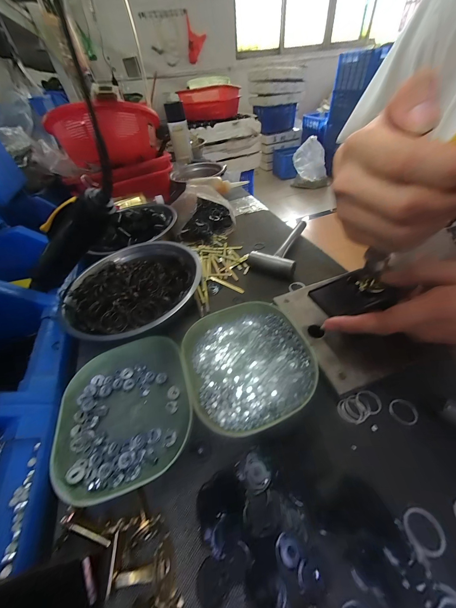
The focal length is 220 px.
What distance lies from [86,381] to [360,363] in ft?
1.047

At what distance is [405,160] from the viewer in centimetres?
13.4

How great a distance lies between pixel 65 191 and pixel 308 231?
1998mm

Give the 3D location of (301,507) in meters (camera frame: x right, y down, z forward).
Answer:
(0.061, 0.166, 0.181)

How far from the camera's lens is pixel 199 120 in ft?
4.309

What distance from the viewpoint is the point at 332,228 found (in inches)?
79.83

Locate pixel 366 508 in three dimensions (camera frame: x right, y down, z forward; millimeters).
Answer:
(114, 166, 180)

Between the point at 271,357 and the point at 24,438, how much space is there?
0.252 m

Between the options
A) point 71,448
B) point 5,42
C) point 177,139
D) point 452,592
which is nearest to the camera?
point 452,592

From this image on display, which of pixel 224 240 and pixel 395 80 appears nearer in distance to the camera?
pixel 395 80

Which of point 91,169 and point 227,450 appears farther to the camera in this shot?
point 91,169

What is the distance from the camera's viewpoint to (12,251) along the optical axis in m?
0.369

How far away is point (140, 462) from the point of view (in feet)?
0.701

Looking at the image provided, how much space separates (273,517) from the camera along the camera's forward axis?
0.176 meters

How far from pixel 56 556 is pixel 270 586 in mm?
161

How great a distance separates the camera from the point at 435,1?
180 millimetres

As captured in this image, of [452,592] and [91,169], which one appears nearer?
[452,592]

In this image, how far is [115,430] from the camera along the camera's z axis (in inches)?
9.35

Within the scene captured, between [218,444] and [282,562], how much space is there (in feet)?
0.296

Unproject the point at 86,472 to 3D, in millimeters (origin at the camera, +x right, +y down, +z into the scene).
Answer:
(-135, 160, 211)

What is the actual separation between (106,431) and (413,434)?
1.010 feet

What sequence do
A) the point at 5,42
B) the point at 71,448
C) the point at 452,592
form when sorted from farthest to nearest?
1. the point at 5,42
2. the point at 71,448
3. the point at 452,592

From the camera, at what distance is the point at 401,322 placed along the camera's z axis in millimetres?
195
